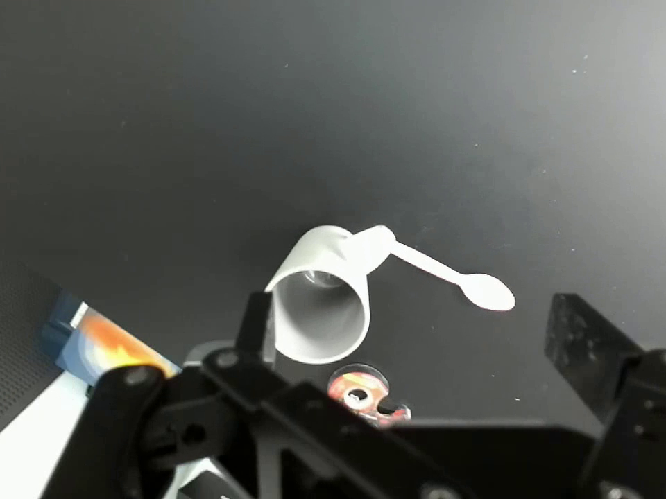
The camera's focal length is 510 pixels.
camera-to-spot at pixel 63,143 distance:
48.8 cm
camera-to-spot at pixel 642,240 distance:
47.4 cm
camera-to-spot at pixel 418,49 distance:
43.2 cm
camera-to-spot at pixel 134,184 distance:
49.7 cm
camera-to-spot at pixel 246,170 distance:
48.2 cm
